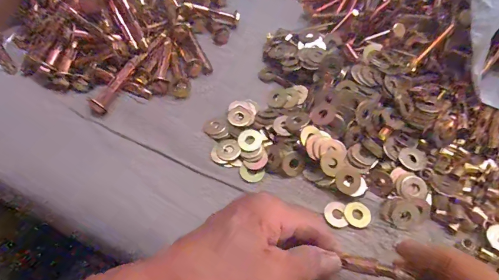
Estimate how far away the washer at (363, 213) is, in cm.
26.4
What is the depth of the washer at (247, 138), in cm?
29.4
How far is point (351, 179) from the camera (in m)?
0.269
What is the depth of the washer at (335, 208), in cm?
26.4
